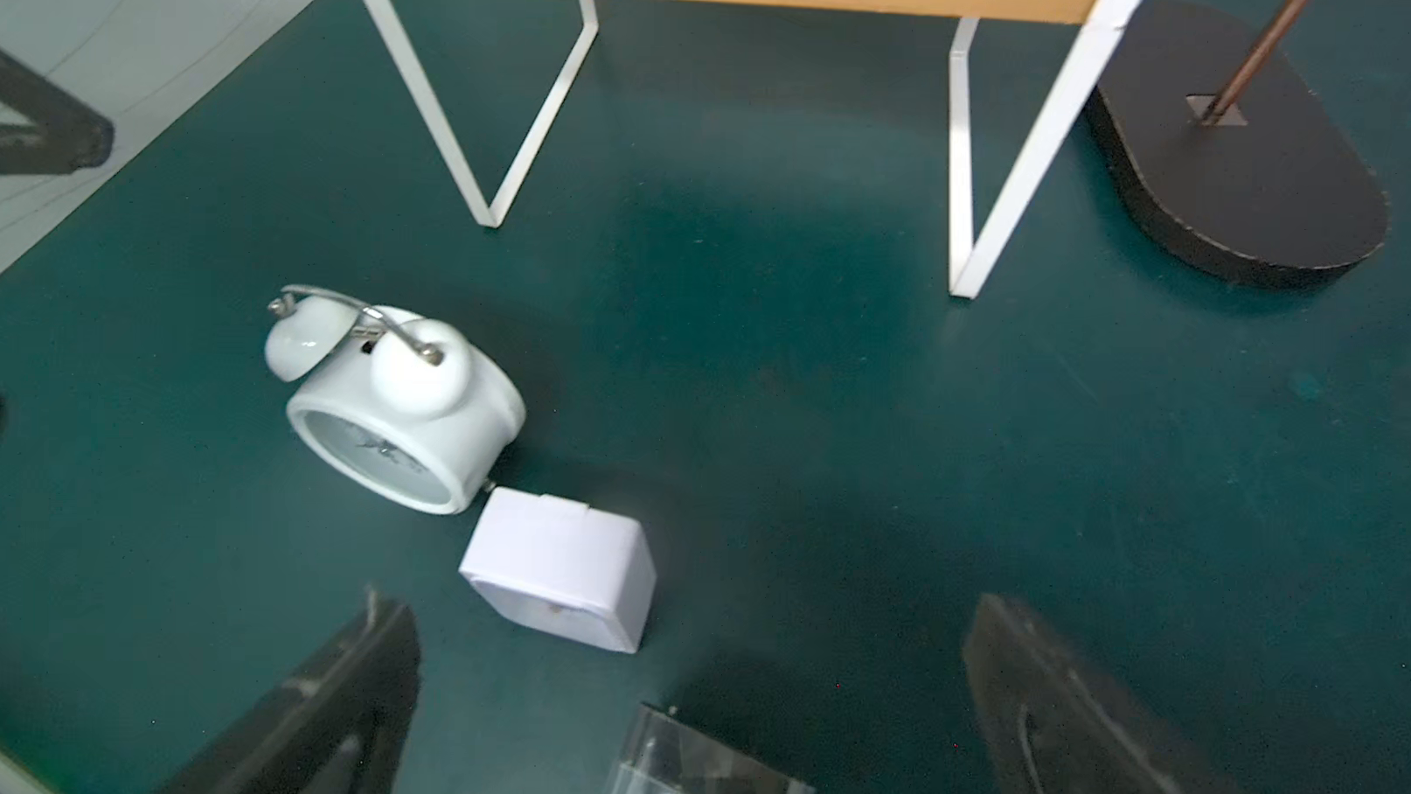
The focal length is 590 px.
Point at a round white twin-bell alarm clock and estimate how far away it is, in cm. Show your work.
Position in the image: (405, 407)
Edges: (277, 320), (492, 463)
Span in the image = √((492 - 277)² + (463 - 320)²) = 258 px
Real span ≈ 10.0 cm
Depth = focal length × real span / span in the image = 590 × 10.0 / 258 = 22.9 cm
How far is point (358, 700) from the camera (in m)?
0.073
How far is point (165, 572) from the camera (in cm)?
28.3
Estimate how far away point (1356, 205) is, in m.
0.317
